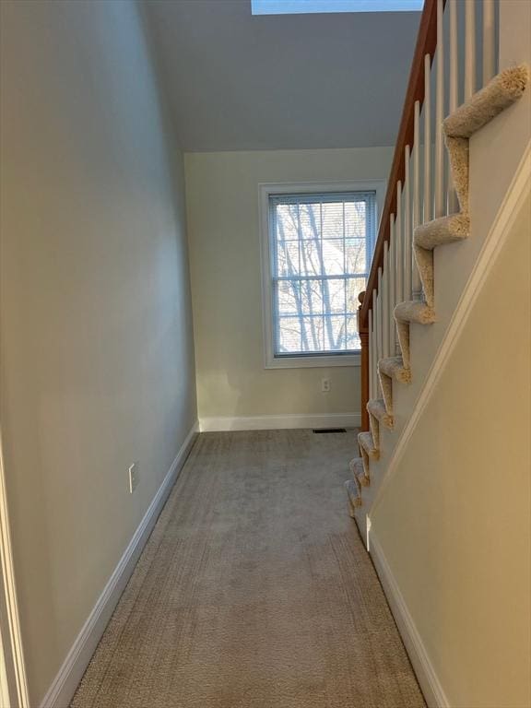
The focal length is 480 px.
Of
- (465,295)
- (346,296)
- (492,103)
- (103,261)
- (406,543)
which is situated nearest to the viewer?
(492,103)

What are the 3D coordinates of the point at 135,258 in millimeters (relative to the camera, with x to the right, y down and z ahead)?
(-650, -475, 2371)

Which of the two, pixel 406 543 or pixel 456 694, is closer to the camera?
pixel 456 694

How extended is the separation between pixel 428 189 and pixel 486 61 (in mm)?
379

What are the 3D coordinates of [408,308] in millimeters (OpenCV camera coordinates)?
(412, -131, 1368)

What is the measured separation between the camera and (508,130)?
0.87 metres

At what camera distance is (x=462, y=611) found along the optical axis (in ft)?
3.72

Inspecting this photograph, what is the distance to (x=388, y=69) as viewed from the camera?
329cm

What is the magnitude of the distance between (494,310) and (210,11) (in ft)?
9.61

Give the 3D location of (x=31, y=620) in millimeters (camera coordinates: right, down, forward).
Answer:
(-600, 686, 1223)

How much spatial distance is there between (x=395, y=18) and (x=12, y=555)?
347 cm

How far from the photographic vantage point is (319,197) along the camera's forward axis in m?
4.01

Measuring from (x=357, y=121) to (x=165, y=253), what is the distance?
1.85 m

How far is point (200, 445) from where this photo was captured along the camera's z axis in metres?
3.79

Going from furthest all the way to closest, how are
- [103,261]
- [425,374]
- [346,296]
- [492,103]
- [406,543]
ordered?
1. [346,296]
2. [103,261]
3. [406,543]
4. [425,374]
5. [492,103]

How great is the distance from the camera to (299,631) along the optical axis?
1.66 metres

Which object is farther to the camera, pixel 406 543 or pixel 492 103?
pixel 406 543

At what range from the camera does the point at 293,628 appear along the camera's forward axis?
1677 mm

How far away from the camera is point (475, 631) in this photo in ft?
3.46

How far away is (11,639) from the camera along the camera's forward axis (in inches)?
43.7

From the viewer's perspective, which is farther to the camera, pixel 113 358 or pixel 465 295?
pixel 113 358

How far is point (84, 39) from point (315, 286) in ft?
8.74

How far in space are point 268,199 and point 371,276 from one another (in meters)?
2.17
